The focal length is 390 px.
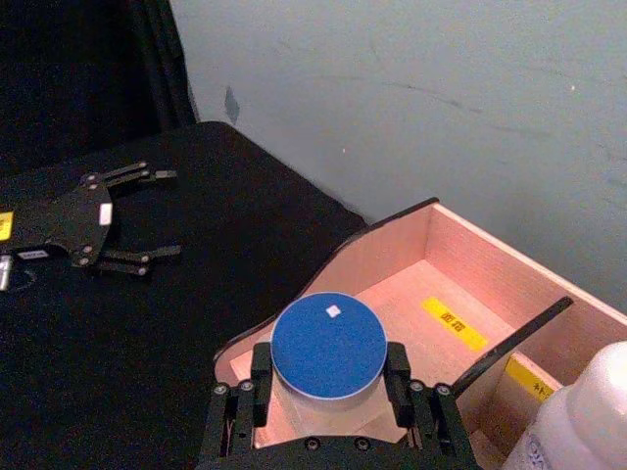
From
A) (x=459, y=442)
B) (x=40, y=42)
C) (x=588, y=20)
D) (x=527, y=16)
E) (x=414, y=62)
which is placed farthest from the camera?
(x=40, y=42)

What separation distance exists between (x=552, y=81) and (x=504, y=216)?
0.379ft

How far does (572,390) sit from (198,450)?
0.851 feet

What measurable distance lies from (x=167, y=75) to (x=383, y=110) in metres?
0.618

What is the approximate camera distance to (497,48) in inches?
10.82

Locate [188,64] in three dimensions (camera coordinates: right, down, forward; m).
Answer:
(-0.266, -0.372, 0.833)

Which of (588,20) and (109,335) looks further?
(109,335)

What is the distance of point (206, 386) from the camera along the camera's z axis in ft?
1.083

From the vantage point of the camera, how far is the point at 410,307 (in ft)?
0.908

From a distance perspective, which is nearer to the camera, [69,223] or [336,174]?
[69,223]

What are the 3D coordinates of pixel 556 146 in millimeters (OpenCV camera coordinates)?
(173, -63, 269)

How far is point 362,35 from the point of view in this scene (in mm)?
379

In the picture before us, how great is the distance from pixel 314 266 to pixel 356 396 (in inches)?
11.67

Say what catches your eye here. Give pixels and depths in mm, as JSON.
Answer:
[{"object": "lid", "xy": [329, 346], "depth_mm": 153}]

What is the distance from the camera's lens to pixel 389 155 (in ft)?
1.382

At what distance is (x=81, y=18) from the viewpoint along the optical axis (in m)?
0.712

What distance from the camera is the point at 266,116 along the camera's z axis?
0.626 m

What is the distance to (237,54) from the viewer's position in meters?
0.623
